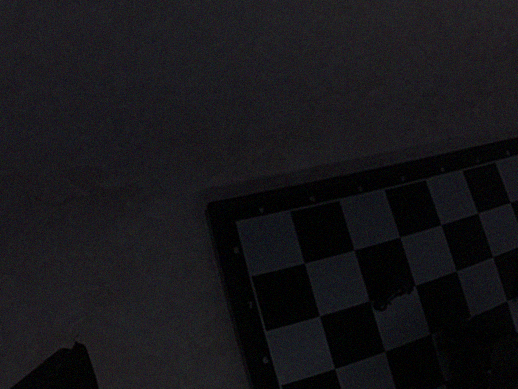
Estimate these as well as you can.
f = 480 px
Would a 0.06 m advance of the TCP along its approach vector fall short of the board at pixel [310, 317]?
yes
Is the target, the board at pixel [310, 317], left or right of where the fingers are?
right
